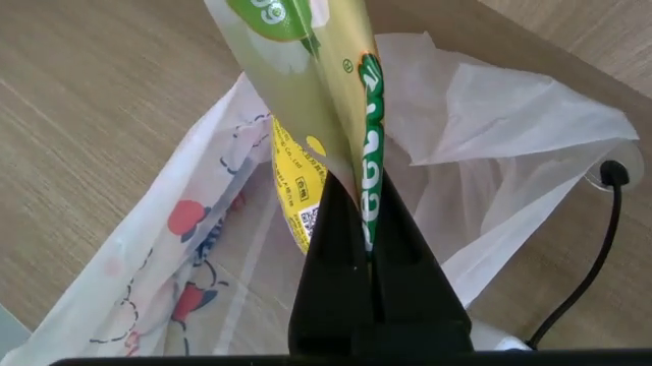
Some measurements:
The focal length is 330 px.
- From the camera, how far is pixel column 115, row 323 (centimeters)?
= 20.1
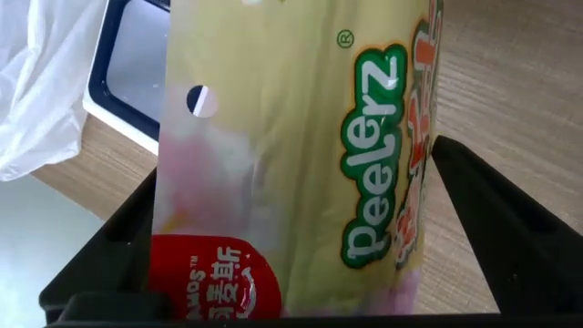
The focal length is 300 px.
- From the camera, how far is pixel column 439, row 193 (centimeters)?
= 20.1
